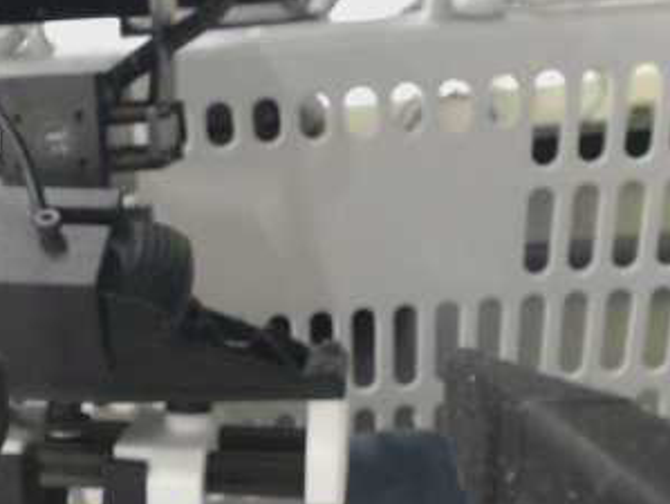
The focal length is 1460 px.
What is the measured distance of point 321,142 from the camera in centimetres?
45.4

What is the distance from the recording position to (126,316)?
0.979 feet

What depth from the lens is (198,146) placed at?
45.2cm

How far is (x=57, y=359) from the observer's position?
301 millimetres

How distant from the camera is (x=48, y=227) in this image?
0.982 feet

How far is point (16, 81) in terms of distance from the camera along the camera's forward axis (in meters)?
0.34

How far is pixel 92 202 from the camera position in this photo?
31.0cm

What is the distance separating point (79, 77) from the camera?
34.0 cm

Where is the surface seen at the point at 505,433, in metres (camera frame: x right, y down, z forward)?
(0.016, 0.018, 0.142)

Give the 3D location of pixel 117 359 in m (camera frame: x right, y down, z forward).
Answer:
(-0.046, 0.023, 0.304)

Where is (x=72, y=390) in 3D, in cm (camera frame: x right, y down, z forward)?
(-5.6, 3.0, 30.7)

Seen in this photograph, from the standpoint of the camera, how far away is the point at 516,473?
0.14 metres
